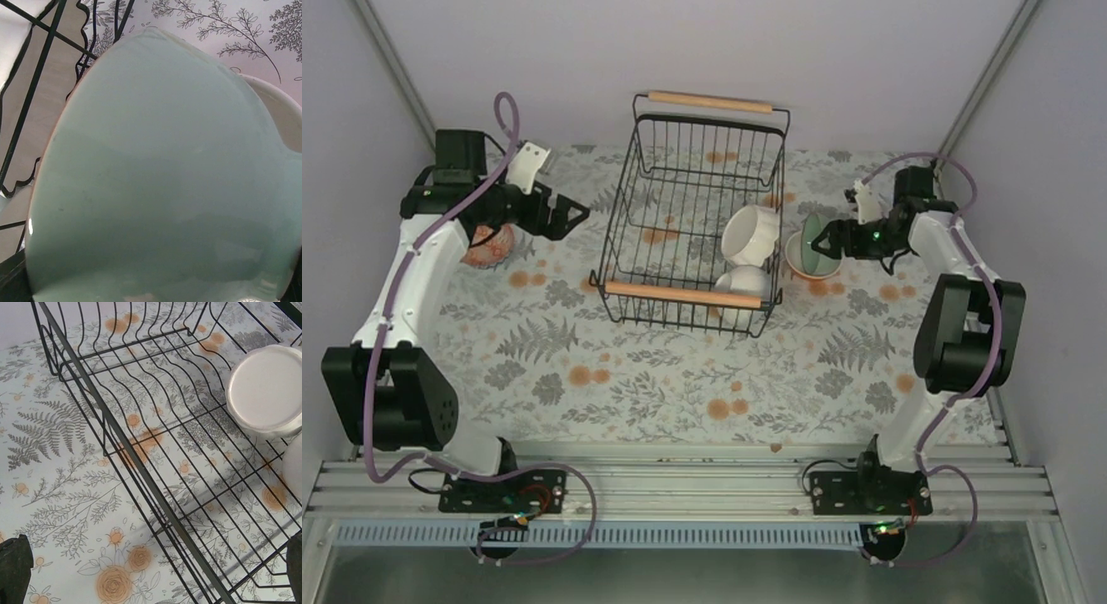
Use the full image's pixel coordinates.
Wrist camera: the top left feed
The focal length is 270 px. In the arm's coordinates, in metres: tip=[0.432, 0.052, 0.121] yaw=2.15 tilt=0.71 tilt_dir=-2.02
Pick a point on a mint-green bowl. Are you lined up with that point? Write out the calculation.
Mint-green bowl: at (167, 170)
Going straight down, the gripper lands at: (163, 249)
Gap right in the picture ≈ 0.011 m
Gap up in the picture ≈ 0.026 m
Picture right, in the arm's axes = (cos(yaw), sin(yaw)) = (cos(2.15), sin(2.15)) = (-0.547, 0.837)
Picture up, in the arm's axes = (-sin(yaw), cos(yaw)) = (-0.837, -0.547)
Move = gap right × picture right + gap up × picture up = 0.011 × (-0.547, 0.837) + 0.026 × (-0.837, -0.547) = (-0.028, -0.005) m
New position = tip + move = (0.432, 0.052) + (-0.028, -0.005) = (0.404, 0.047) m
Length of the move = √((-0.028)² + (-0.005)²) = 0.028 m
Lined up (within 0.02 m)? 0.028 ≥ 0.02, so no
